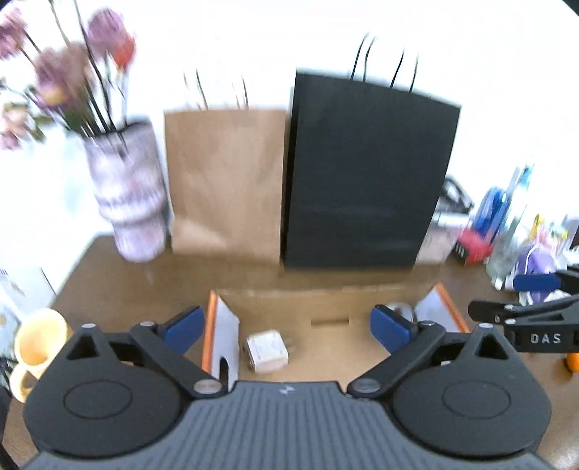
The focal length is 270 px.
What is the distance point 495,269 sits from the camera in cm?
48.5

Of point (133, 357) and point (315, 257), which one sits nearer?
point (133, 357)

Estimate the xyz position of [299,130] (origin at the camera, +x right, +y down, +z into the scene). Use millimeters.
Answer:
(15, -151, 347)

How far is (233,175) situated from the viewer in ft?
1.375

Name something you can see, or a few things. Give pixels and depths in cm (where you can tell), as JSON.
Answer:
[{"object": "black bag", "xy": [366, 173], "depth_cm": 38.3}, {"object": "white plug adapter", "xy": [266, 350], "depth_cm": 30.7}, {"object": "yellow mug", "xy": [36, 347]}, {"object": "brown paper bag", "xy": [224, 180], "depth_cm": 42.5}, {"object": "open cardboard box", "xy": [325, 307], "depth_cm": 37.1}]

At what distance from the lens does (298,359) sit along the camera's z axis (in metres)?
0.333

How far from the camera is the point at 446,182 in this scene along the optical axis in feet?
1.541

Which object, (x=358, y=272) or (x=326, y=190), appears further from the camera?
(x=358, y=272)

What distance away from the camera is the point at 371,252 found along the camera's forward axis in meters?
0.468

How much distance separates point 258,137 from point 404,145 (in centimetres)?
22.1

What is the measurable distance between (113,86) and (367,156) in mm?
465

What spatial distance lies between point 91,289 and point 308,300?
0.381 meters

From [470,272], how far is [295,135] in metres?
0.477

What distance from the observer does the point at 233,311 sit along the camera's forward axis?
35.5 centimetres

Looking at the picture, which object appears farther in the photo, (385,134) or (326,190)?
(326,190)

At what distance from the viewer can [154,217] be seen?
439mm

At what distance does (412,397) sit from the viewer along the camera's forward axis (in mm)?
51

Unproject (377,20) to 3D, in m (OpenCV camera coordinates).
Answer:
(0.150, -0.372, 0.321)
